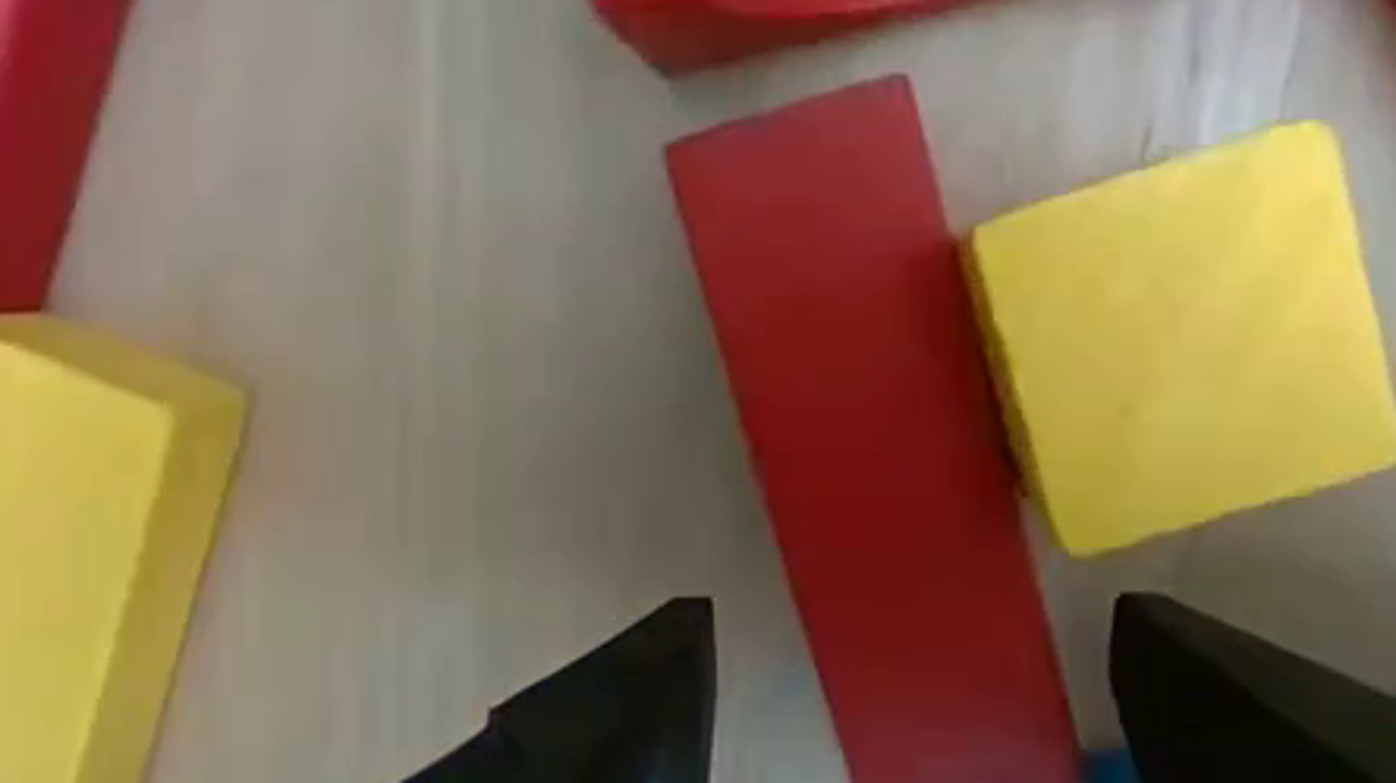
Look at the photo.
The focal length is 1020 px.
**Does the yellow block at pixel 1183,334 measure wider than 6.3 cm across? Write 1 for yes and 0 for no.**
0

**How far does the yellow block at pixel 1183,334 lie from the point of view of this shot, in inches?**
3.3 in

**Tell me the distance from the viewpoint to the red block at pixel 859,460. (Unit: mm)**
107 mm

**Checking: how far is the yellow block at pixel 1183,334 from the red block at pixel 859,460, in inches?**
1.4 in

